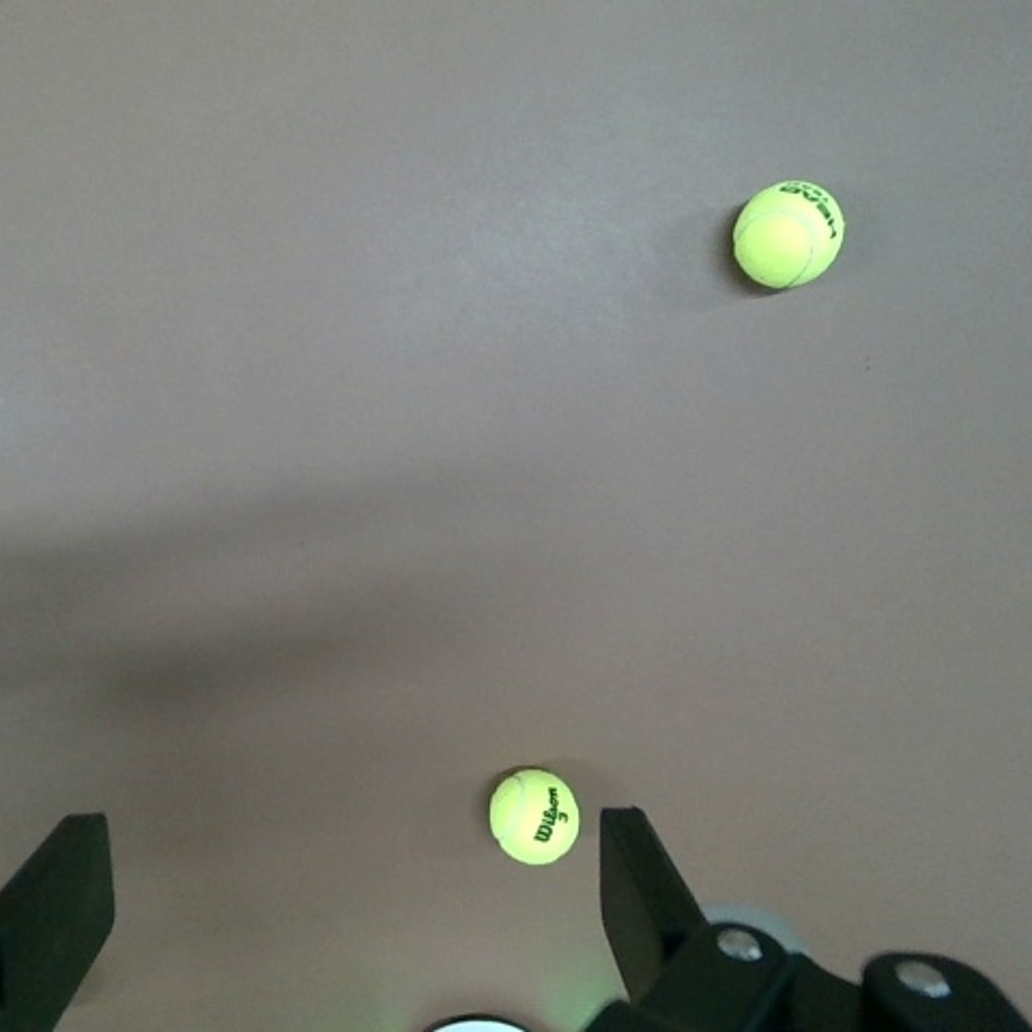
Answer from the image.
(1) Width of the ball please. A rough figure will do.
Solution: ~68 mm
(2) How far is the ball from where the picture was taken? A rough figure will do.
Solution: ~618 mm
